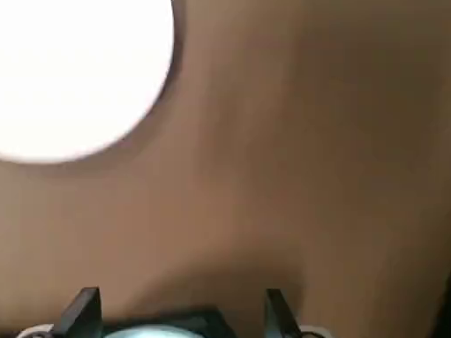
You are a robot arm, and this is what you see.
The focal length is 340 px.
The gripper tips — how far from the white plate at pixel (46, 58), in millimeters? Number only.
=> 191
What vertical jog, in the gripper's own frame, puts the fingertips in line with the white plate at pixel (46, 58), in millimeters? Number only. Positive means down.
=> -127
